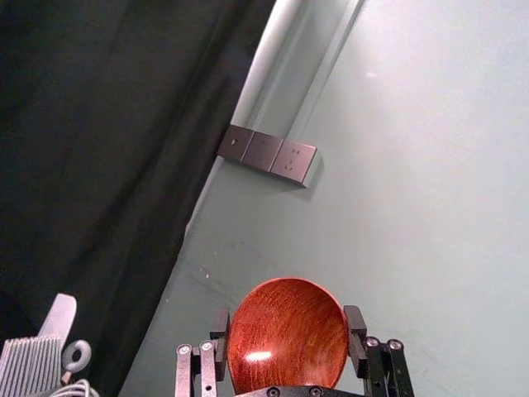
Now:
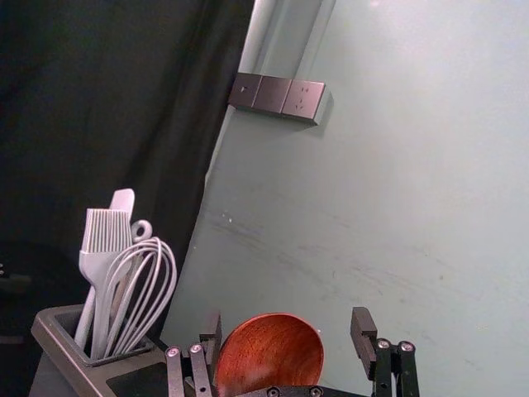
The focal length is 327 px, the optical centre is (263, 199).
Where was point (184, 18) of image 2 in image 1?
[180, 69]
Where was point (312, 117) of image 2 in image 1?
[301, 181]
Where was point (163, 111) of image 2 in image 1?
[148, 157]
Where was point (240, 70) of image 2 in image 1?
[232, 123]
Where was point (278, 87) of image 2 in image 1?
[269, 145]
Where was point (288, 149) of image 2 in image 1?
[273, 209]
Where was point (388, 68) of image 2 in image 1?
[380, 140]
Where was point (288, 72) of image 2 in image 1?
[280, 131]
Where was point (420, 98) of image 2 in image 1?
[411, 174]
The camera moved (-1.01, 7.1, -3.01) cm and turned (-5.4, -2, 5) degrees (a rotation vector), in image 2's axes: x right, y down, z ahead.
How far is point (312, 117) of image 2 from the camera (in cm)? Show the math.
Match in image 1: (301, 181)
Lens distortion: small
Corrected for the turn = (301, 181) rotated by (5.4, 2, -5) degrees = (310, 146)
Disparity in y = 146 − 117 = 29 px
Pixels from centre = 146 − 199 = -53 px
Depth = (focal length × move down − pixels from centre × move ahead) / disparity = (327 × 7.1 − (-53) × (-3.01)) / 29 = (2321.7 − 159.53) / 29 = 2162.17 / 29 = 74.6 cm
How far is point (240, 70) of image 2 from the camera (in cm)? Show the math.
Match in image 1: (232, 123)
Lens distortion: small
Corrected for the turn = (232, 123) rotated by (5.4, 2, -5) degrees = (235, 93)
Disparity in y = 93 − 70 = 23 px
Pixels from centre = 93 − 199 = -106 px
Depth = (focal length × move down − pixels from centre × move ahead) / disparity = (327 × 7.1 − (-106) × (-3.01)) / 23 = (2321.7 − 319.06) / 23 = 2002.64 / 23 = 87.1 cm
